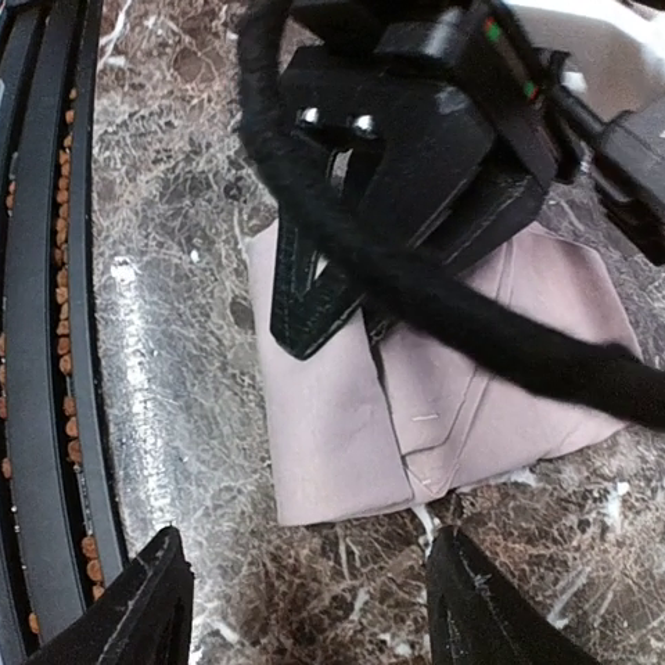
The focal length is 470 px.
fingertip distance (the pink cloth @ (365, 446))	4.1 cm
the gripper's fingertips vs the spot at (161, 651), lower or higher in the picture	higher
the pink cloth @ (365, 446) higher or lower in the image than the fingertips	higher
